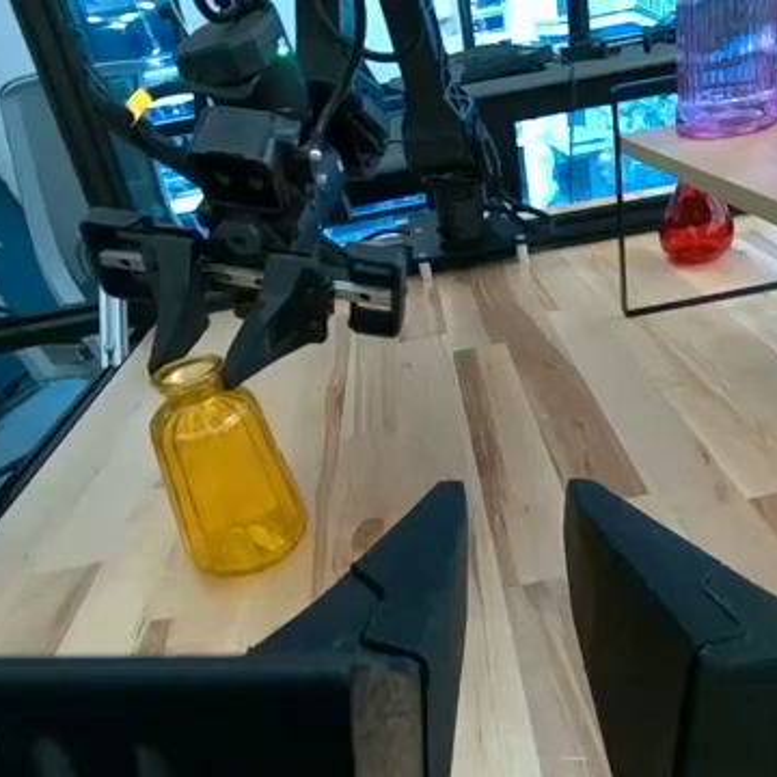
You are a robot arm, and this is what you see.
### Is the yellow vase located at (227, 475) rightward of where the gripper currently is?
no

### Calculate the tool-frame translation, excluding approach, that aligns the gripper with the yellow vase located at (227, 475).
Left 12.2cm, then down 10.7cm.

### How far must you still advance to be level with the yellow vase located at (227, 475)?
Approximately 21.7cm.

